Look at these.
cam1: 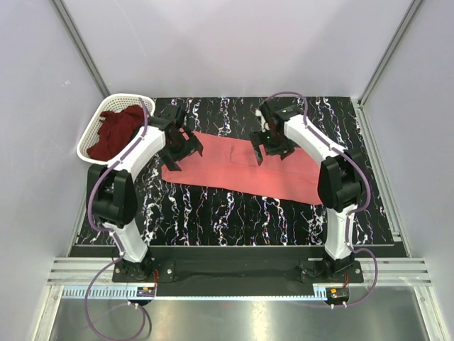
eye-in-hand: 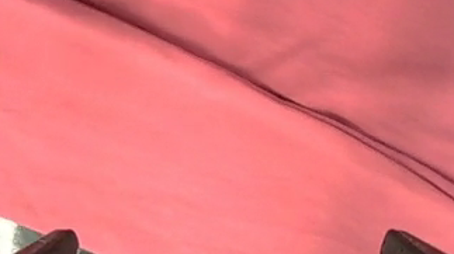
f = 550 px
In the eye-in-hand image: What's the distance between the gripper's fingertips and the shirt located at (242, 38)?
83 millimetres.

